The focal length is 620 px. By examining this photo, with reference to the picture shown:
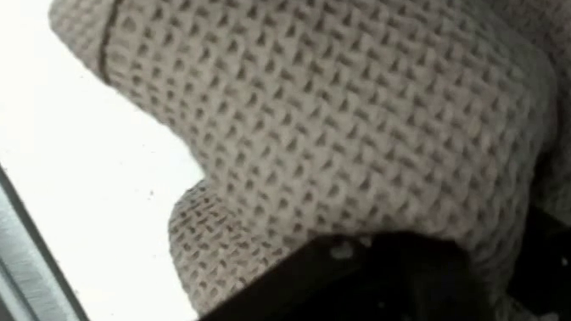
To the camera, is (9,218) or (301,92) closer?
(301,92)

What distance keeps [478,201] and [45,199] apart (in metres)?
0.293

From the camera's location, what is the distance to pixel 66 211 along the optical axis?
35.9 centimetres

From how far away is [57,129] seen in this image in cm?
33.6

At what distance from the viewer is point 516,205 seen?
0.123 m

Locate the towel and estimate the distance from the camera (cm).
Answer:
[341,60], 12.5 cm

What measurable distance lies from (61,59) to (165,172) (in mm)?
77

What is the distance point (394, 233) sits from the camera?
0.124 metres

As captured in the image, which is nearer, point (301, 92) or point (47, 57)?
point (301, 92)

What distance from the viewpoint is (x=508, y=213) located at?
0.123 metres

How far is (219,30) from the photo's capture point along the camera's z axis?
0.128m

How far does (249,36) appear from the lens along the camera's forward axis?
0.127 m

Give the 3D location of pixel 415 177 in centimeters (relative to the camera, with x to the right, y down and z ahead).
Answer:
(2.5, 0.3, 12.0)

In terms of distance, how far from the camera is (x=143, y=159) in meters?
0.336

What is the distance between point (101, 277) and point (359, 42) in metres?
0.295

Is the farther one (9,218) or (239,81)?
(9,218)

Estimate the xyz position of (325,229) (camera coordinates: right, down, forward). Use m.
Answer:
(0.008, 0.014, 0.126)

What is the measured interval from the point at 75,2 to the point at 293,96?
0.053 metres
